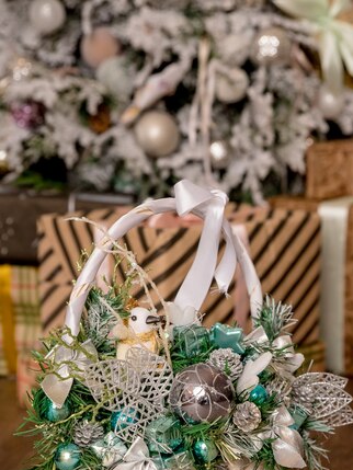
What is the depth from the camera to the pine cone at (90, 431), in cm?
120.1
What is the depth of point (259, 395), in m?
1.234
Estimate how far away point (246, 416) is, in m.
1.207
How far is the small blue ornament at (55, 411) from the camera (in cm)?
120.8
